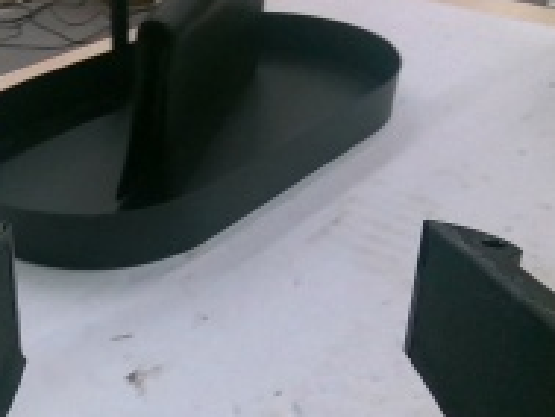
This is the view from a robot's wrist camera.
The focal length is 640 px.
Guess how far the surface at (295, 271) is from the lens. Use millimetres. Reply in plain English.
The camera sees the surface at (295, 271) at a depth of 285 millimetres.

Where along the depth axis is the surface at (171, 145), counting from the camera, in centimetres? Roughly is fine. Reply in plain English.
In camera coordinates, the surface at (171, 145) has a depth of 31 centimetres.

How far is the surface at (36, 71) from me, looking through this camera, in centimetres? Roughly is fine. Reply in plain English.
The surface at (36, 71) lies at roughly 49 centimetres from the camera.

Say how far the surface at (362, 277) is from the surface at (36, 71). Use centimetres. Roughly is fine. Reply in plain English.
The vector from the surface at (362, 277) to the surface at (36, 71) has a length of 34 centimetres.

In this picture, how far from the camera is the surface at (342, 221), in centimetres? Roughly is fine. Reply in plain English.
In this image, the depth of the surface at (342, 221) is roughly 32 centimetres.

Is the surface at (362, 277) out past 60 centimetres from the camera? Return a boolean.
False

